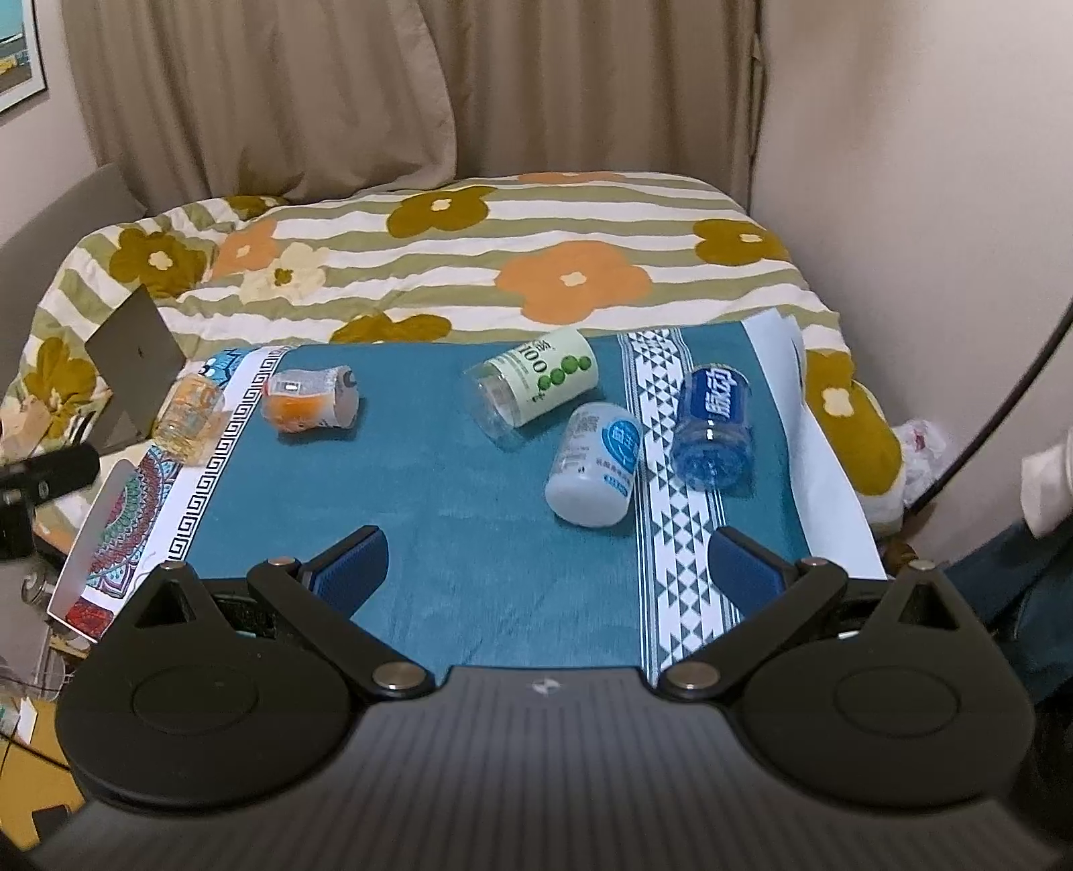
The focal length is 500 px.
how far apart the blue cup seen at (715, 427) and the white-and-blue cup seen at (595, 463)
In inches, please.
3.7 inches

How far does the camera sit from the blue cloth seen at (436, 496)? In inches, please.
15.6 inches

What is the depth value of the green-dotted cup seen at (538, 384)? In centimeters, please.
40.7 centimeters

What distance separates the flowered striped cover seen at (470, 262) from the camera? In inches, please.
38.9 inches

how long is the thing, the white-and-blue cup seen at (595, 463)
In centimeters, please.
9.3 centimeters

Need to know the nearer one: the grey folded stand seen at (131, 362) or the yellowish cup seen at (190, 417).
the yellowish cup

